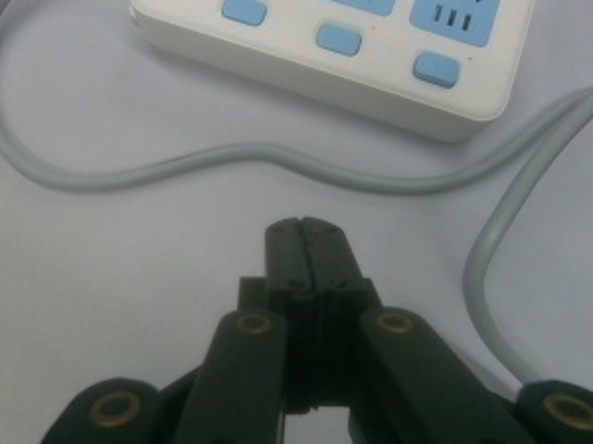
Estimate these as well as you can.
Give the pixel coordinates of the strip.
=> [358, 48]
